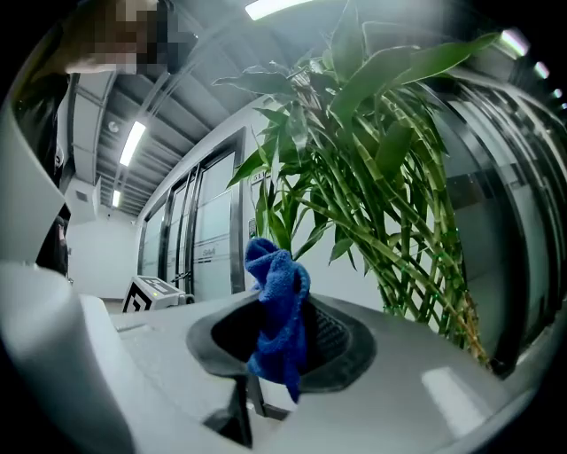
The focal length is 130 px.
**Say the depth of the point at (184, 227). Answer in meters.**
1.382 m

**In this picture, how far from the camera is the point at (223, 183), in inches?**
49.9 in

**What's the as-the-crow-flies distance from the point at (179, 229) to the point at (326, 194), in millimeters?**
1711 mm

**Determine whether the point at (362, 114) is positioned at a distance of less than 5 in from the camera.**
no

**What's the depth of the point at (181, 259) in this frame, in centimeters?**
127.0 cm

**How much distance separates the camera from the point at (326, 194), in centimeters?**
33.3 cm

